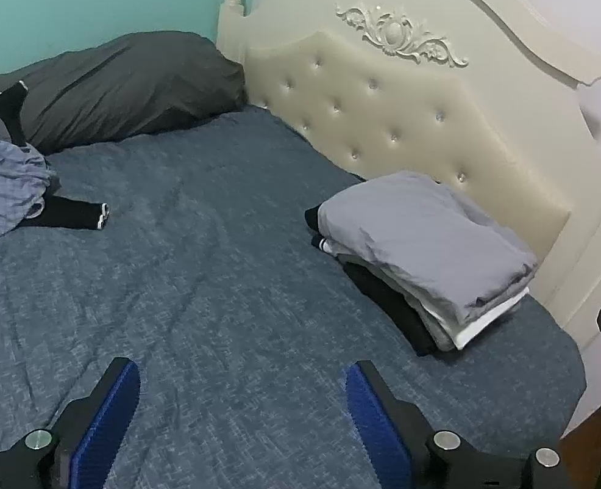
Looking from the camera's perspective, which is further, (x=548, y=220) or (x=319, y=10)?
(x=319, y=10)

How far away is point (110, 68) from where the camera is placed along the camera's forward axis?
86.6 cm

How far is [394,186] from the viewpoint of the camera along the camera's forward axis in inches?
27.24

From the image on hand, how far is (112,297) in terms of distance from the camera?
53.0 centimetres

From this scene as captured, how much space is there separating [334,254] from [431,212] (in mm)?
197

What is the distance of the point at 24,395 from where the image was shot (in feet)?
1.164

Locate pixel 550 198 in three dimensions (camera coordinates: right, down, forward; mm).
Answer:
(510, -99, 640)

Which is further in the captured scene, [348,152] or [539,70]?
[348,152]

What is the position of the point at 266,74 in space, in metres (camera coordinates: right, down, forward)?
(-0.094, -0.547, 1.122)

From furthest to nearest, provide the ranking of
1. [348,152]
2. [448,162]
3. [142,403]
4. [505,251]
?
[348,152], [448,162], [505,251], [142,403]

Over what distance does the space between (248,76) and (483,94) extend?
788mm

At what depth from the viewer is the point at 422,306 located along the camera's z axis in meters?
0.531

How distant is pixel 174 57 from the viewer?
3.122 feet

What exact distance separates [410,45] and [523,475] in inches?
35.20

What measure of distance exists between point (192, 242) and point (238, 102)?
0.623 m

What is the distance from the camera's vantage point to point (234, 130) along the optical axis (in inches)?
42.02

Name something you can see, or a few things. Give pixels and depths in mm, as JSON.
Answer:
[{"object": "long dark pillow", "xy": [70, 103], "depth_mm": 786}, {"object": "bed", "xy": [216, 286], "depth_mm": 604}, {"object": "cream headboard", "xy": [411, 109], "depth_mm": 817}]

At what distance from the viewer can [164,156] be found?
0.906 meters
